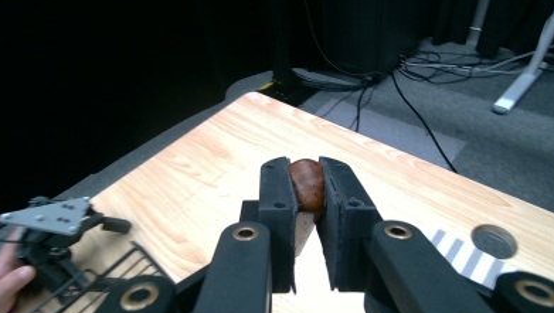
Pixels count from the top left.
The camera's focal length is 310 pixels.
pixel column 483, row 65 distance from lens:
1.75 m
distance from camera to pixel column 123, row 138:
1.42 m
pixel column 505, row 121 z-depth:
1.45 m
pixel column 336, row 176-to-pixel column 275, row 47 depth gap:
1.54 m
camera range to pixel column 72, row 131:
1.25 m
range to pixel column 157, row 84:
1.42 m
